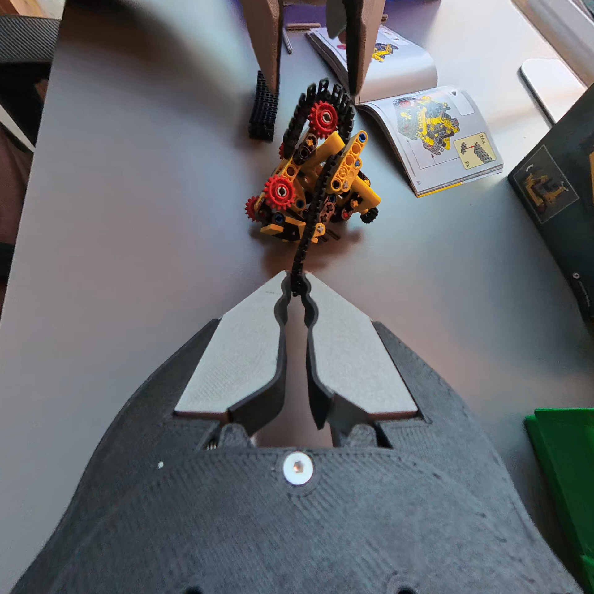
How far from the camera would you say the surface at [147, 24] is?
10.2 in.

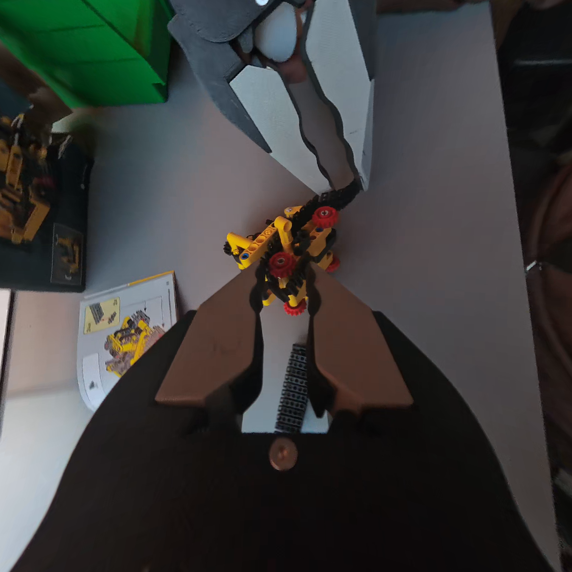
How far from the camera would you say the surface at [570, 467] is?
11.6 in.

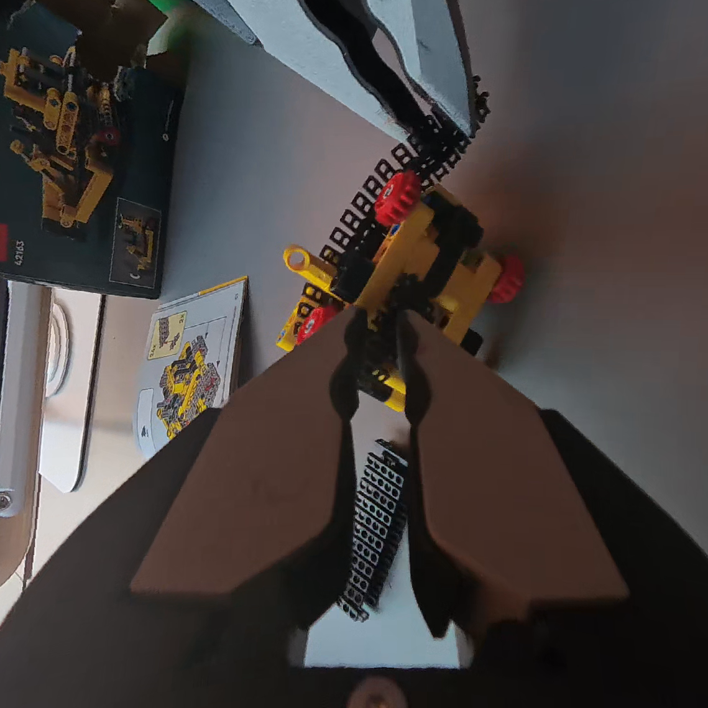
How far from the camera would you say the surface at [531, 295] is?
7.1 in.

